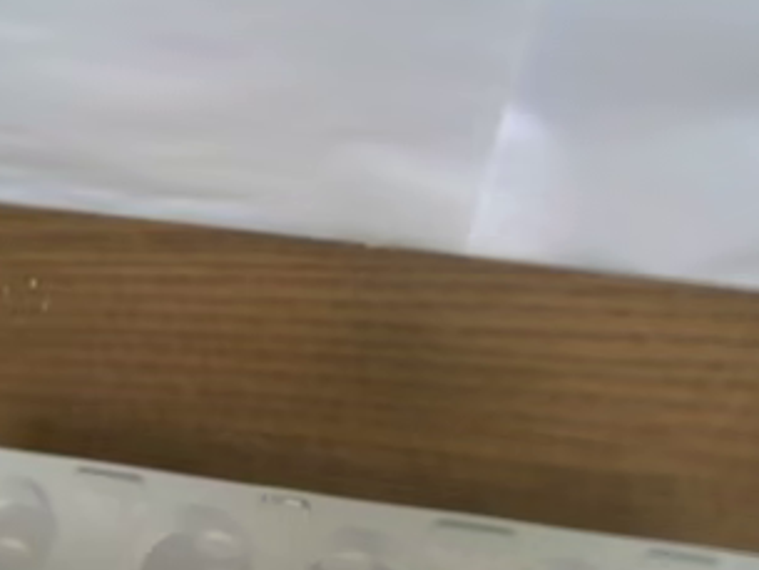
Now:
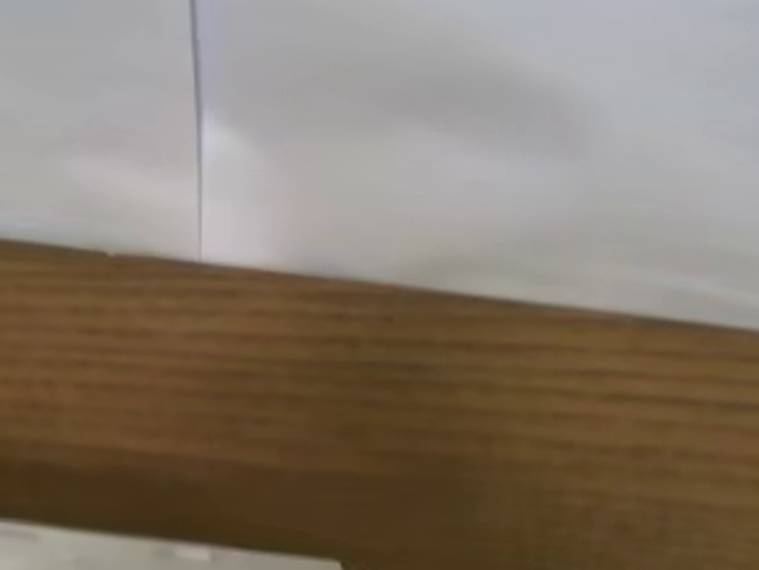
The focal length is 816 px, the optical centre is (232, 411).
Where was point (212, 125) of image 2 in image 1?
[510, 118]
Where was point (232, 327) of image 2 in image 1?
[509, 322]
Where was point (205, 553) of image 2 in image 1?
[705, 556]
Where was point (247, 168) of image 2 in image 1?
[543, 156]
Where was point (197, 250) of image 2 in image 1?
[462, 242]
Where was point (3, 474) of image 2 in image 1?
[293, 470]
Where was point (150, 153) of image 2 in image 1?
[440, 141]
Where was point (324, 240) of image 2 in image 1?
[609, 232]
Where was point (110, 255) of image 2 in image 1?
[369, 248]
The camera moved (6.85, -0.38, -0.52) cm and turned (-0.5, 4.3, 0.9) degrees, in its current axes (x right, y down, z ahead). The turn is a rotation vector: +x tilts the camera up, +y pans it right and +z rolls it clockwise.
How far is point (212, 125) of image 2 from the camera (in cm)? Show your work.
Match in image 1: (510, 118)
Lens distortion: small
With the camera's turn undone = (510, 118) rotated by (0.5, -4.3, -0.9) degrees = (439, 113)
Disparity in x = 439 − 212 = 227 px
Pixels from centre = 439 − 232 = 207 px
Depth = (focal length × move right − pixels from centre × move ahead) ÷ disparity = (816 × 6.85 − 207 × (-0.52)) ÷ 227 = (5589.6 − (-107.64)) ÷ 227 = 5697.24 ÷ 227 = 25.1 cm
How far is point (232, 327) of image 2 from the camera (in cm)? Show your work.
Match in image 1: (509, 322)
Lens distortion: small
With the camera's turn undone = (509, 322) rotated by (0.5, -4.3, -0.9) degrees = (441, 313)
Disparity in x = 441 − 232 = 209 px
Pixels from centre = 441 − 232 = 209 px
Depth = (focal length × move right − pixels from centre × move ahead) ÷ disparity = (816 × 6.85 − 209 × (-0.52)) ÷ 209 = (5589.6 − (-108.68)) ÷ 209 = 5698.28 ÷ 209 = 27.3 cm
